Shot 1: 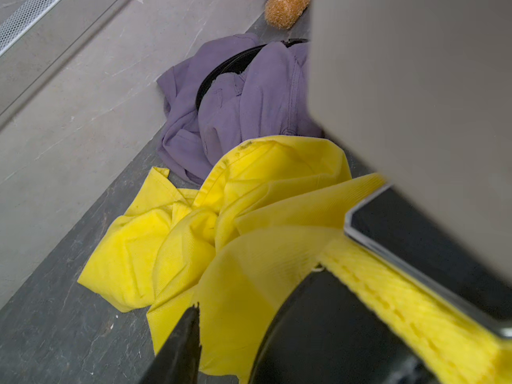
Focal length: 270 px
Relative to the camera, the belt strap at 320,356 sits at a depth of 5.3 centimeters.
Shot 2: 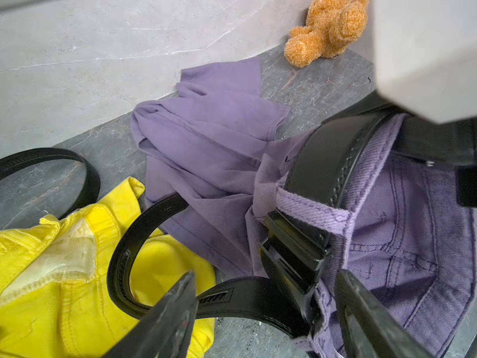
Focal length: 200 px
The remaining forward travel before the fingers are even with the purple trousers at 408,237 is 7.0 centimeters.
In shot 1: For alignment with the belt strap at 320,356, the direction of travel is right.
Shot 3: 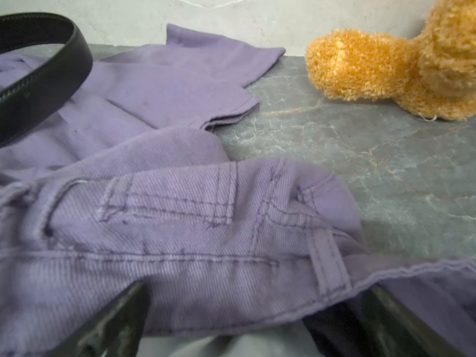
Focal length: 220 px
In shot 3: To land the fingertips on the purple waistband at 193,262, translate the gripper 3.0 centimeters to the left, 0.8 centimeters up and 0.7 centimeters forward.
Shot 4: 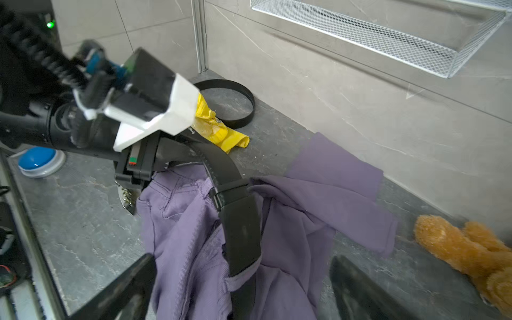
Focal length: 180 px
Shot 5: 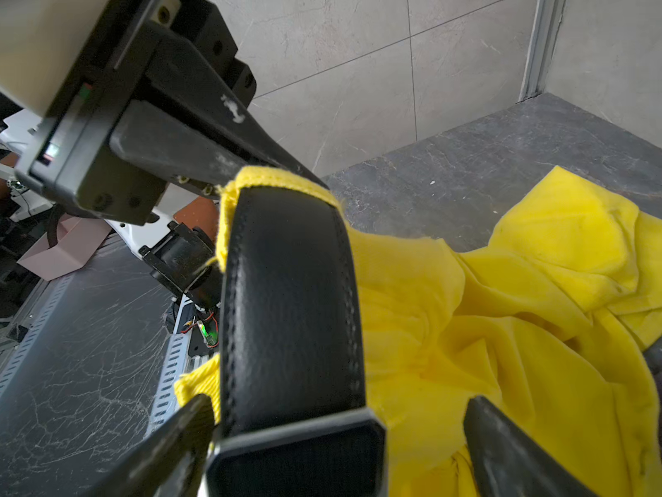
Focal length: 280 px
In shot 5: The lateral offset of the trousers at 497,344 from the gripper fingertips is 14.0 centimeters to the right.
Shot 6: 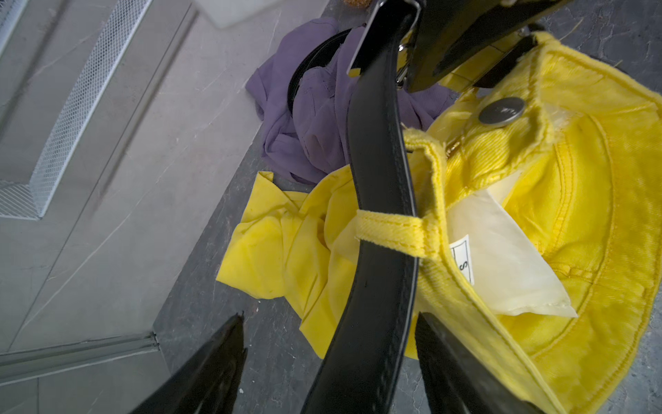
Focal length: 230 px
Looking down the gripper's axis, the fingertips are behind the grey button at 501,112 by 4.3 centimeters.
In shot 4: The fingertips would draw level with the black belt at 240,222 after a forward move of 5.3 centimeters.
